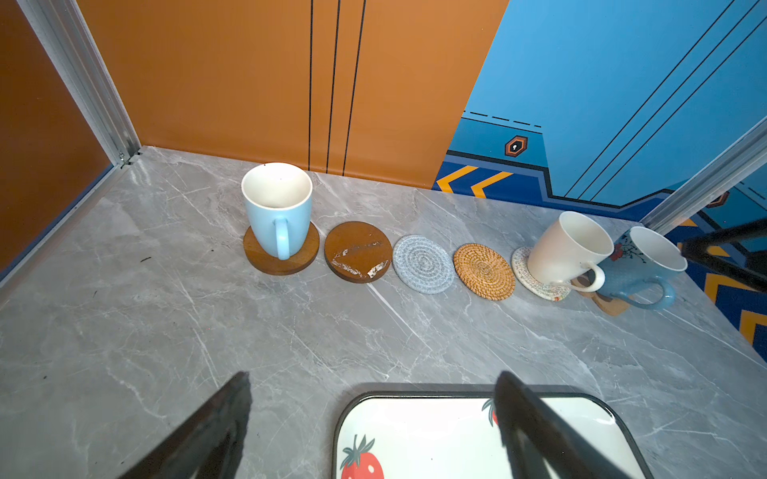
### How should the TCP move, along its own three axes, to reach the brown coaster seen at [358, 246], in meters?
It's 0.02 m to the left, 0.12 m down and 0.31 m forward.

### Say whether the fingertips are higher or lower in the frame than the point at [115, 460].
In the frame, the fingertips appear higher than the point at [115, 460].

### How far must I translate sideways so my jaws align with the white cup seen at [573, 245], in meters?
Best guess: 0.29 m to the right.

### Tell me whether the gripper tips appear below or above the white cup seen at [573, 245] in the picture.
The gripper tips appear below the white cup seen at [573, 245] in the picture.

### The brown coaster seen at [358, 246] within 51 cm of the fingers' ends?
Yes.

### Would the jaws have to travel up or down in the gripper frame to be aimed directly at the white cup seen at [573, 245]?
To aim directly at the white cup seen at [573, 245], the end effector must shift, in its own frame, down.

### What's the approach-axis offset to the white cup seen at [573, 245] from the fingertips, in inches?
11 in.

